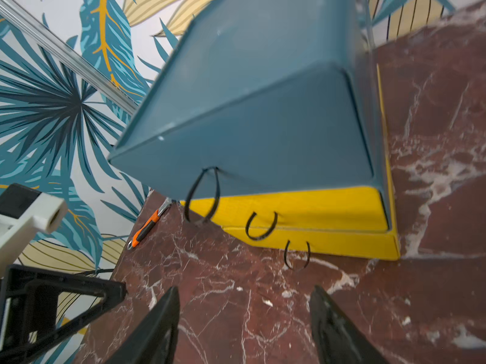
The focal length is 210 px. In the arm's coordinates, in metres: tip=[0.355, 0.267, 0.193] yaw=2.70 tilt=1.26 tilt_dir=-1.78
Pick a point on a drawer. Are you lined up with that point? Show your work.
Drawer: at (344, 209)
Spot straight below the gripper: (343, 338)
Offset right in the picture ≈ 0.049 m
Offset up in the picture ≈ 0.055 m
Picture right, in the arm's axes = (cos(yaw), sin(yaw)) = (cos(2.70), sin(2.70)) = (-0.904, 0.427)
Picture up, in the arm's axes = (-sin(yaw), cos(yaw)) = (-0.427, -0.904)
Move = offset right × picture right + offset up × picture up = 0.049 × (-0.904, 0.427) + 0.055 × (-0.427, -0.904) = (-0.068, -0.029) m
Goal = tip + move = (0.355, 0.267) + (-0.068, -0.029) = (0.287, 0.238) m
Length of the move = √((-0.068)² + (-0.029)²) = 0.074 m
Lined up (within 0.02 m)? 0.074 ≥ 0.02, so no
